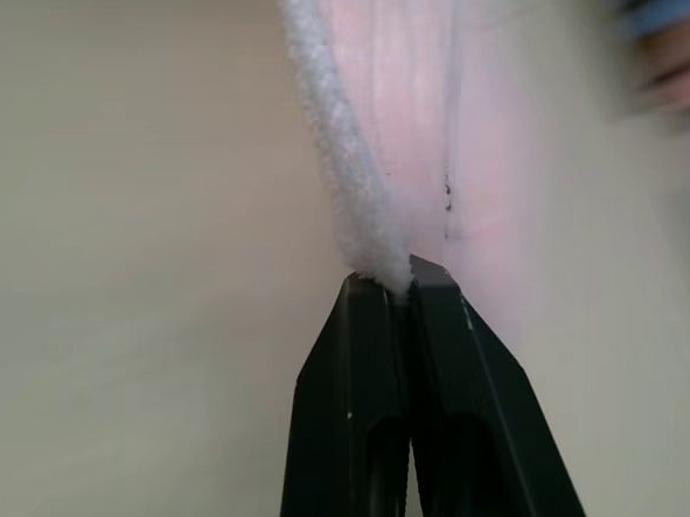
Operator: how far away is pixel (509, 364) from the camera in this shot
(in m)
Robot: Pixel (509, 364) sits about 0.07 m away.
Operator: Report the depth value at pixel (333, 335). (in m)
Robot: About 0.07 m.
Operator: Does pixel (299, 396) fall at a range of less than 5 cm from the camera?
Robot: No.
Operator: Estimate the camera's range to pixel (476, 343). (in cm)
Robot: Somewhere near 7 cm.
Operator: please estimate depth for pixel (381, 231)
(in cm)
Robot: Depth: 8 cm.
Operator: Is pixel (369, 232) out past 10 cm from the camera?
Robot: No.
